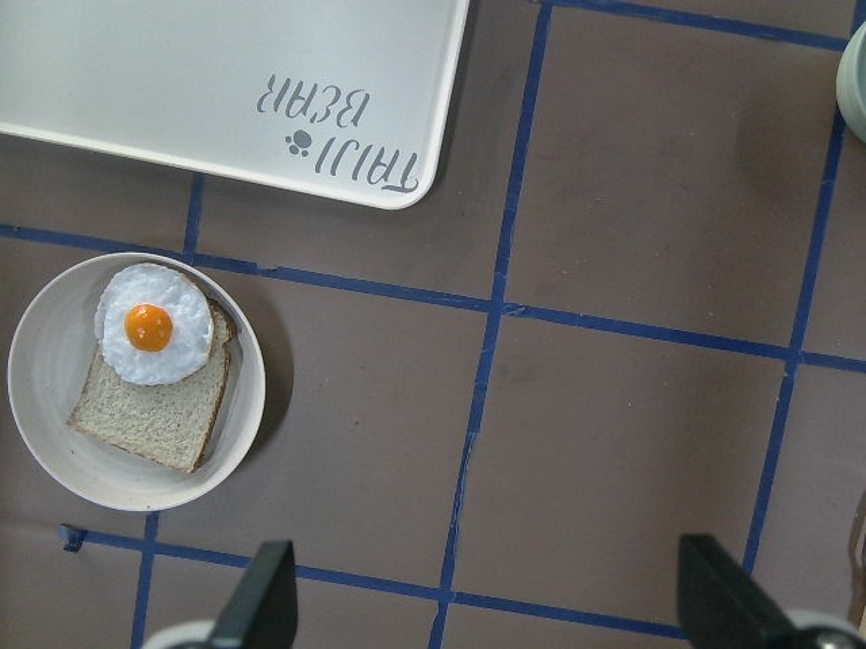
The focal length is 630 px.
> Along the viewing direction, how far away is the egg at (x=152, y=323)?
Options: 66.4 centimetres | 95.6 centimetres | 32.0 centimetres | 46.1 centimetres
46.1 centimetres
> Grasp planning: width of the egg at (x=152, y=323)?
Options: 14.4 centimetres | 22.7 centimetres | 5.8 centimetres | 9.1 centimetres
9.1 centimetres
